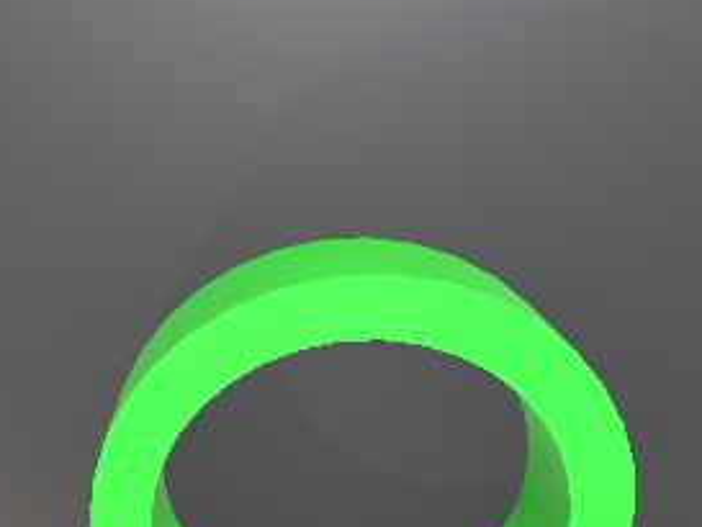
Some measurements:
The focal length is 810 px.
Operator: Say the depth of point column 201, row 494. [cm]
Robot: around 16.5 centimeters
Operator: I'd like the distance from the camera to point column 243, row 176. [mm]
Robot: around 148 millimeters
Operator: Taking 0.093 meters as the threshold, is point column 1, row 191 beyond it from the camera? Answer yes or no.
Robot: yes
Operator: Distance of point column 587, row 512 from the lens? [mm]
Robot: around 148 millimeters
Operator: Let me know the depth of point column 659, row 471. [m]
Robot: around 0.175 meters
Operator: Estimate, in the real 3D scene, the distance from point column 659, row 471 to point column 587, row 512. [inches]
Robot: around 1.4 inches
